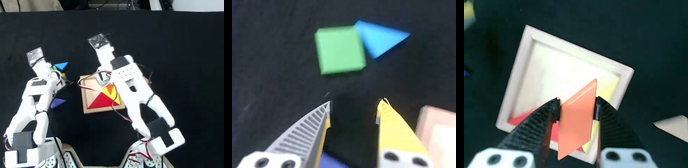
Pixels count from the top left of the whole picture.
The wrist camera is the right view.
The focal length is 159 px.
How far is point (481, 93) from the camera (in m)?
0.191
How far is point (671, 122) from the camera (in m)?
0.187
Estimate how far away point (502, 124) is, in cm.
18.9
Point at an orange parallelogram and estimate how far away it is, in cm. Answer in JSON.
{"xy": [576, 117], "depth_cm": 13.8}
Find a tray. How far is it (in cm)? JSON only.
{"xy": [530, 52], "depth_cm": 17.6}
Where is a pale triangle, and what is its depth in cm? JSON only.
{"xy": [674, 126], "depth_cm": 18.8}
